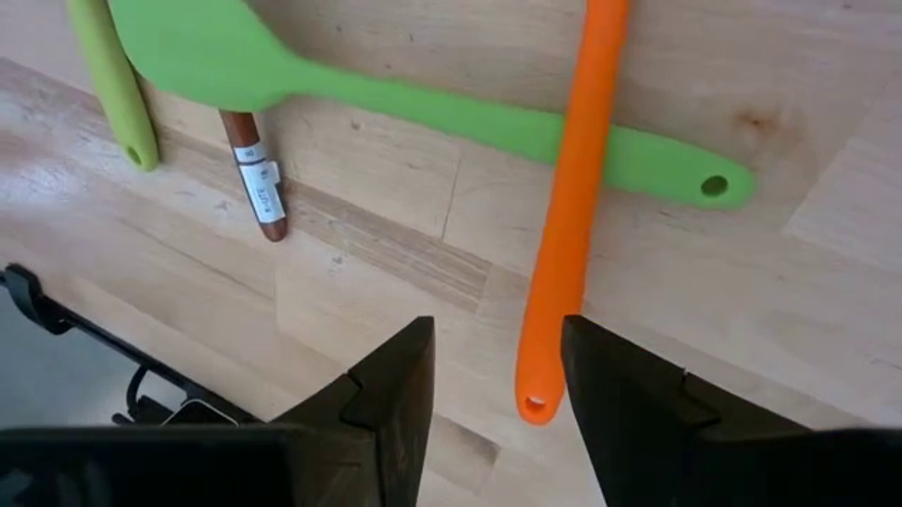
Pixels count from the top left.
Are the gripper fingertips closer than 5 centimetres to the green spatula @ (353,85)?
No.
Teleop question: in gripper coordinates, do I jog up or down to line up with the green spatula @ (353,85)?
For pointing at the green spatula @ (353,85), the required vertical shift in the gripper's frame is up.
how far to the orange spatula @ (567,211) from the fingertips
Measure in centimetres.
Around 4.1 centimetres to the orange spatula @ (567,211).
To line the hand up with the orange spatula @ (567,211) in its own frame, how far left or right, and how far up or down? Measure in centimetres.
Shift 2.1 centimetres to the right and 2.3 centimetres up.
